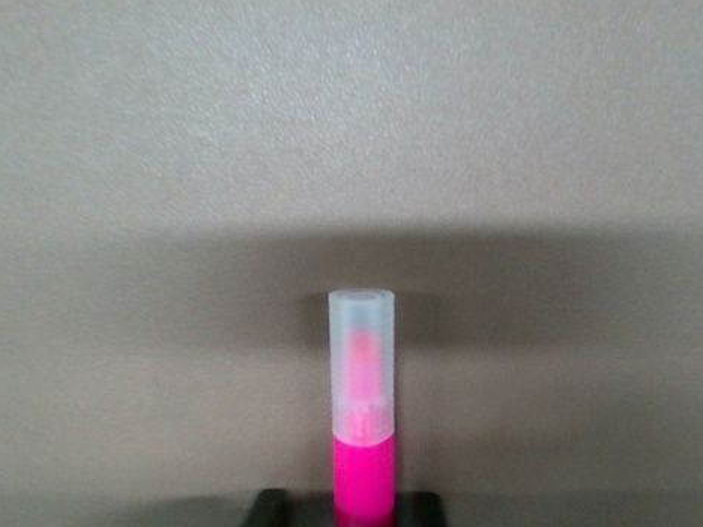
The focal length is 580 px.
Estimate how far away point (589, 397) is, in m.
0.143
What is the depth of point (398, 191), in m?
0.133
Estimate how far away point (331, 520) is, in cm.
15.2
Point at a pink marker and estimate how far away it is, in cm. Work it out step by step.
Location: (361, 314)
Edges: (334, 474), (394, 474)
Apparent span = 394 - 334 = 60 px
Physical span ~ 1.5 cm
Depth = focal length * physical span / apparent span = 580 * 1.5 / 60 = 14.5 cm
